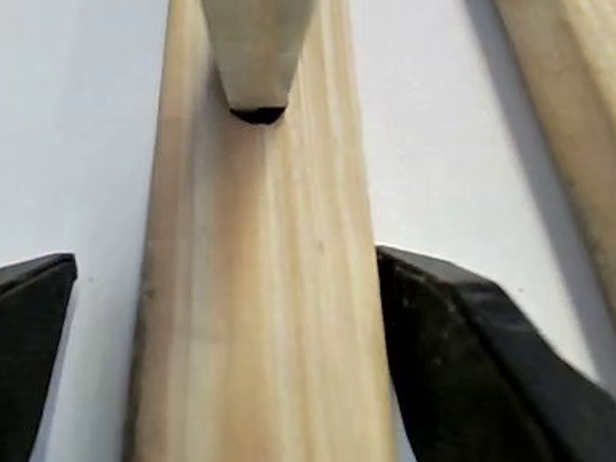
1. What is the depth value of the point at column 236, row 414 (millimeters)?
approximately 74 millimeters
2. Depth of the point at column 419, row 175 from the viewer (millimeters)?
approximately 117 millimeters
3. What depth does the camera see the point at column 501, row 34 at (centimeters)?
approximately 13.7 centimeters
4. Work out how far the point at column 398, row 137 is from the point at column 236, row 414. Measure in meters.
approximately 0.076 meters
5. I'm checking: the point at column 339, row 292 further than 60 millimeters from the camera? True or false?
true
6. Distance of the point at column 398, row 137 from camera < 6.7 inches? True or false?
true
